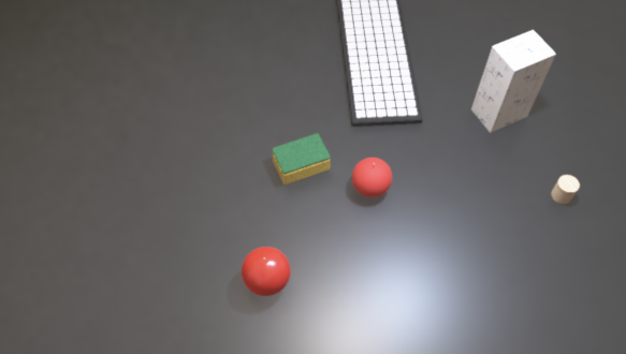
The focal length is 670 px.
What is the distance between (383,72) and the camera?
4.206 ft

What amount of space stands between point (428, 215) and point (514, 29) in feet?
1.60

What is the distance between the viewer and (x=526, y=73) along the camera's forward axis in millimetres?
1114

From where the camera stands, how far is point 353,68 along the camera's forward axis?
1.29 meters

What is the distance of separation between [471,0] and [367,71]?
315 millimetres

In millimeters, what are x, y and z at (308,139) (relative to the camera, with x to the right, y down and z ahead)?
(-7, -65, 1165)

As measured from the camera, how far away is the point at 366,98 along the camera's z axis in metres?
1.25

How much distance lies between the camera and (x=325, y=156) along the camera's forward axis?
1.15m

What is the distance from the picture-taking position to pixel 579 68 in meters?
1.32

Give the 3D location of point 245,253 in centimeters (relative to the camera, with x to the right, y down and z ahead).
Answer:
(-11.1, 12.6, 108.4)

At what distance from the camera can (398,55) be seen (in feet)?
4.29

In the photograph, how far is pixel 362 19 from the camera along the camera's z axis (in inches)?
53.68

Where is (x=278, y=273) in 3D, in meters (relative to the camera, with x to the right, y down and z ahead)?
(-0.052, 0.145, 0.998)

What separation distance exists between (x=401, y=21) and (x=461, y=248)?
20.12 inches

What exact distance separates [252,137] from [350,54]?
0.27 metres

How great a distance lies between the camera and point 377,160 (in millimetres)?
1119
